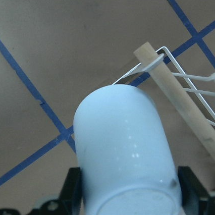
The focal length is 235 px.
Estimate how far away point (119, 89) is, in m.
0.175
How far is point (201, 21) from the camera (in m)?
0.385
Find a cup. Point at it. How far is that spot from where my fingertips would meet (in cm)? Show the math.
Where the fingertips would meet: at (128, 178), depth ≈ 16.0 cm
Cup: at (120, 144), depth ≈ 14.3 cm
Ahead = object depth - fingertip depth = 14.3 - 16.0 = -1.7 cm
Right of the fingertips ≈ -0.6 cm
Down from the fingertips ≈ -2.7 cm
Total distance = √(ahead² + right² + down²) = √((-1.7)² + (-0.6)² + (-2.7)²) = 3.2 cm
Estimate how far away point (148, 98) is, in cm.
18.2
